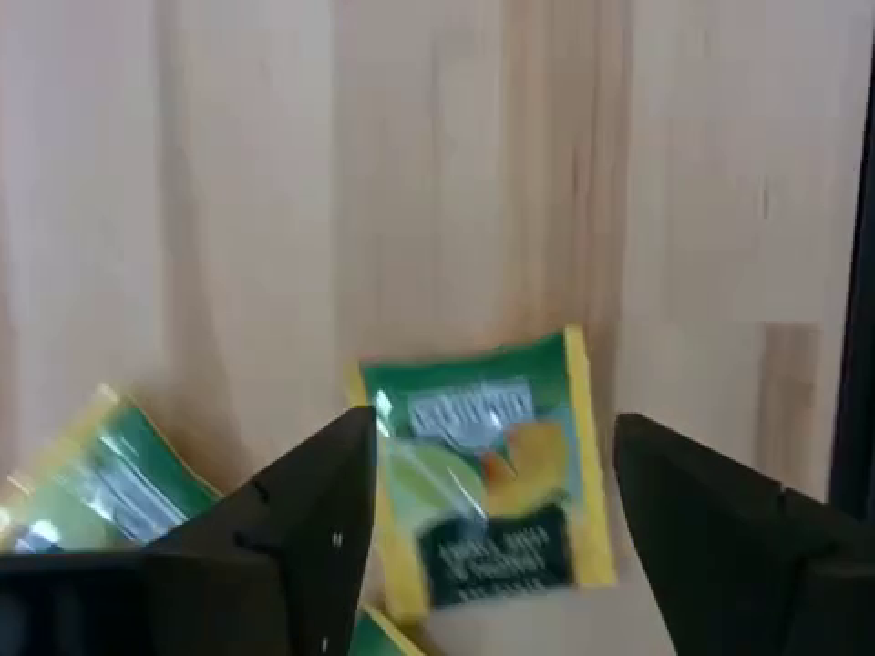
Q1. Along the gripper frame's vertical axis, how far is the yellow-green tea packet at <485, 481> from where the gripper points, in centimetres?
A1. down by 4.6 cm

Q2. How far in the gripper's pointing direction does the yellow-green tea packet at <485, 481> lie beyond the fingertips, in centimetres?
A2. 5.3 cm

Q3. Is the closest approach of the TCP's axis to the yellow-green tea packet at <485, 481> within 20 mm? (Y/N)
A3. N

